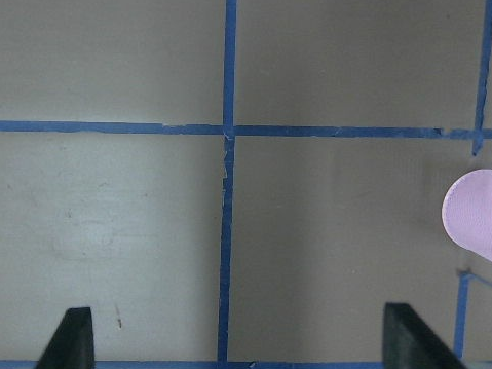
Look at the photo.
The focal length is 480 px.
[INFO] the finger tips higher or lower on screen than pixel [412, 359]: higher
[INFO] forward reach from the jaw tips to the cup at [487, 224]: 23.6 cm
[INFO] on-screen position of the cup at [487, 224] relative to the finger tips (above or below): above
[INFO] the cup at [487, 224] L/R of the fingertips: right
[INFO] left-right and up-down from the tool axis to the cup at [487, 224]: right 22.7 cm / down 3.6 cm
